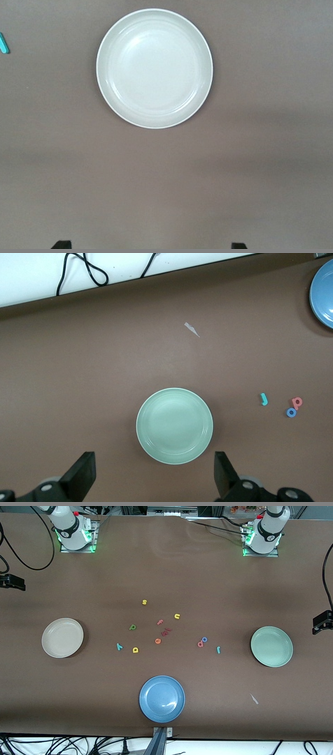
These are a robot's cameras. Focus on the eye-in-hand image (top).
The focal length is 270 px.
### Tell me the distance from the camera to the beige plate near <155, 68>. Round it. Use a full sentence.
The beige plate near <155, 68> lies at roughly 19 inches from the camera.

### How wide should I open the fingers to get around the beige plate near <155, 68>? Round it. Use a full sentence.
The breadth of the beige plate near <155, 68> is about 8 inches.

